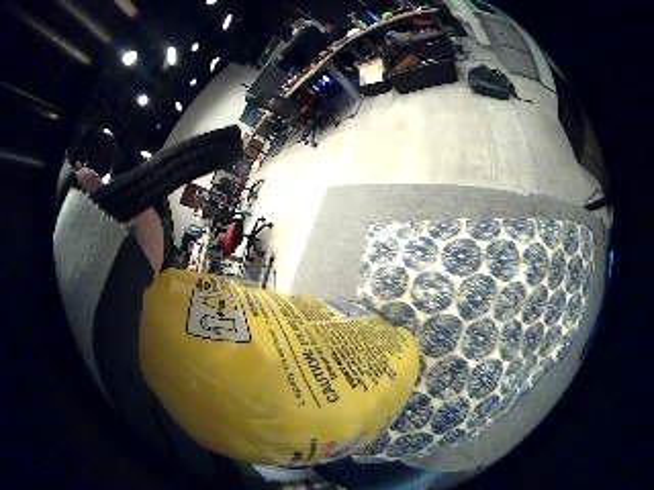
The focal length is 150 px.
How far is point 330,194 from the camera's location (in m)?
0.34

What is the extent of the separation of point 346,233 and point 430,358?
210 mm

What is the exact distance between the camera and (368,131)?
1182mm

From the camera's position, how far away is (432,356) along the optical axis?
0.300 ft

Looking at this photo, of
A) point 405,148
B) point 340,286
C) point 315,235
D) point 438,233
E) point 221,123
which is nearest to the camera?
point 438,233

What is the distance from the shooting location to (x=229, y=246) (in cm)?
185.2

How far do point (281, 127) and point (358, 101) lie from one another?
2.67 meters

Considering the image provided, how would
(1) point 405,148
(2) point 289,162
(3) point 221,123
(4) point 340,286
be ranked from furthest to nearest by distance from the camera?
(3) point 221,123
(2) point 289,162
(1) point 405,148
(4) point 340,286

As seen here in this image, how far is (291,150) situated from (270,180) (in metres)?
0.66

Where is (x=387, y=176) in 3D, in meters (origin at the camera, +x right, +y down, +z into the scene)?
(0.355, -0.381, 0.920)

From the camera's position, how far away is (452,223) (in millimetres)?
132

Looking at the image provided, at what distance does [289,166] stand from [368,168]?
158.4 centimetres

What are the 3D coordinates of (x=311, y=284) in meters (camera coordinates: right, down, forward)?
(-0.036, 0.088, 0.268)

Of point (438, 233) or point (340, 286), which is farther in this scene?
point (340, 286)

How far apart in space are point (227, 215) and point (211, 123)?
402.3 cm

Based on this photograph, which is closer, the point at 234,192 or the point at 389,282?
the point at 389,282

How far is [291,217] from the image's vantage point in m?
1.67

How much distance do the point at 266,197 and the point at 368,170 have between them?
2.01 meters

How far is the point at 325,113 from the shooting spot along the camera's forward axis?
1.79 metres

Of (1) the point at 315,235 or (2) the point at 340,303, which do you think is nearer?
(2) the point at 340,303

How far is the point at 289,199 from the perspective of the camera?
1851 mm

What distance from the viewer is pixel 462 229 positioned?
0.12 meters

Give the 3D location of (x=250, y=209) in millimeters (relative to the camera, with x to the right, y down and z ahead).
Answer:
(-1785, -583, 3113)
